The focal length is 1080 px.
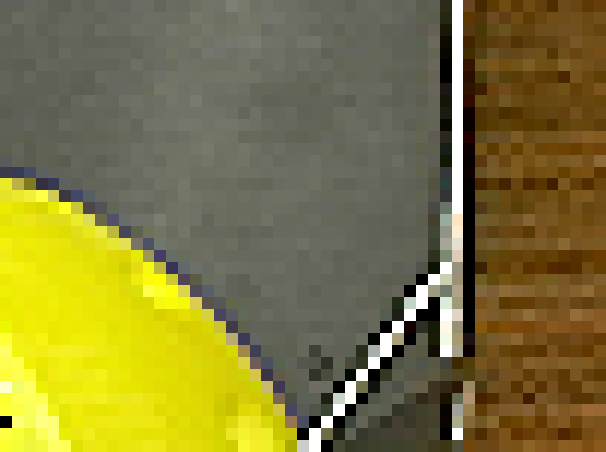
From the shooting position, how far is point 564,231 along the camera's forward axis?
28.30 inches

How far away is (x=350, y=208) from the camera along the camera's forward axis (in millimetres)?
419

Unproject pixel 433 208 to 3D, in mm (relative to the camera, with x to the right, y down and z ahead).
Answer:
(46, -6, 419)

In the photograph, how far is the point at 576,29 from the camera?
73.1cm

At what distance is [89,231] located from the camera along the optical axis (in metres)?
0.18

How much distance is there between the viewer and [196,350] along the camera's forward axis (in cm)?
16.4

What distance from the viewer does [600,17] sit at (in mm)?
732

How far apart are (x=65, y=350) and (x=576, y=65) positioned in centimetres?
62.7

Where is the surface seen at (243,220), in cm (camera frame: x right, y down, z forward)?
(-2.4, -0.2, 41.9)

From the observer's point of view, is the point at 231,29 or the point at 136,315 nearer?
the point at 136,315

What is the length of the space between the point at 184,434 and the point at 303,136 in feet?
0.94

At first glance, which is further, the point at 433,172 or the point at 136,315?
the point at 433,172

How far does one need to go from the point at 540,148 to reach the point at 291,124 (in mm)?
333

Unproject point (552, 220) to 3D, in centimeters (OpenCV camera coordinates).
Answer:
(15.1, -0.2, 72.1)

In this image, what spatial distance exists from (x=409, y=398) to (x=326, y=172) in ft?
0.30

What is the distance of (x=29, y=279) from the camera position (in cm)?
15.2

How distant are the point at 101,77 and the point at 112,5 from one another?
3.1 cm

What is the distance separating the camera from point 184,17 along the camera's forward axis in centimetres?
44.0

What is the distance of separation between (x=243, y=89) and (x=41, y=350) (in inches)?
11.77

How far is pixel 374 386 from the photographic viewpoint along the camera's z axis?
1.334ft
